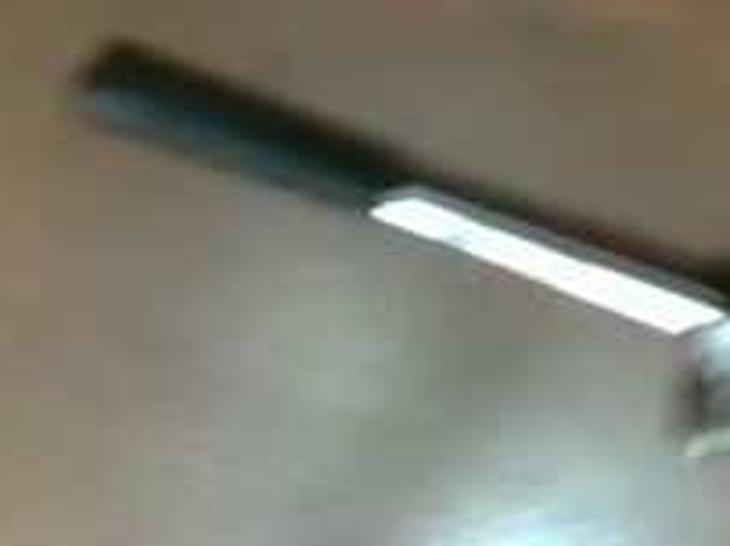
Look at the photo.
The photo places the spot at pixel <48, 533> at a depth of 0.34 m.
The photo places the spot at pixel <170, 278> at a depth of 0.31 m.
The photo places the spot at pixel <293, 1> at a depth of 0.28 m.
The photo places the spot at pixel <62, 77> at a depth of 0.30 m.
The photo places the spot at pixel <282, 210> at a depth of 0.30 m.
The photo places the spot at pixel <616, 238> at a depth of 0.28 m.
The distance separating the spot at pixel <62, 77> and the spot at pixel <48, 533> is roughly 0.13 m.
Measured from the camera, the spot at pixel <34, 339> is 0.32 m away.
